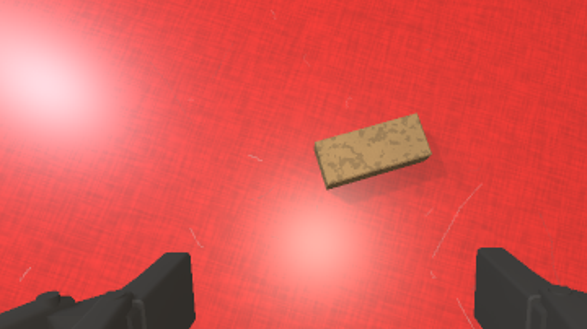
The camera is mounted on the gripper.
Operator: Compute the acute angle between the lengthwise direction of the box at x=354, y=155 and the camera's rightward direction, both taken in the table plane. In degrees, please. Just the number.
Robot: 16
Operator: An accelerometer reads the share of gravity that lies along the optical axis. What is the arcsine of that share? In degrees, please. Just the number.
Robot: 76
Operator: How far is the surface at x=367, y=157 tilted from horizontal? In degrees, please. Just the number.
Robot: 0
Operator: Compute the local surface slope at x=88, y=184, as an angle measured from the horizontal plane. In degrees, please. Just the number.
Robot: 0
